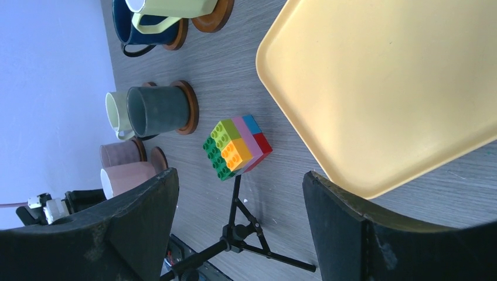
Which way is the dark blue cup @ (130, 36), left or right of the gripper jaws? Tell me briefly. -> Left, no doubt.
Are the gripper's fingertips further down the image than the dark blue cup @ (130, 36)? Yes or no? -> Yes.
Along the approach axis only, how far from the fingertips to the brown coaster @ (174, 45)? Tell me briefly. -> It's 14.3 inches.
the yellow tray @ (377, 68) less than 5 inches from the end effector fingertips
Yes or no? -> no
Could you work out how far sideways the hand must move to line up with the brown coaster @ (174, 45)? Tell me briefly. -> 5.0 inches left, roughly.
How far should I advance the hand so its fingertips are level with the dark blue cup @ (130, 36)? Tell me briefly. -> Around 12.5 inches to go.
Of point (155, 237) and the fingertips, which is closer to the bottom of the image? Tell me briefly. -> Point (155, 237) is nearer the bottom of the image than the fingertips.
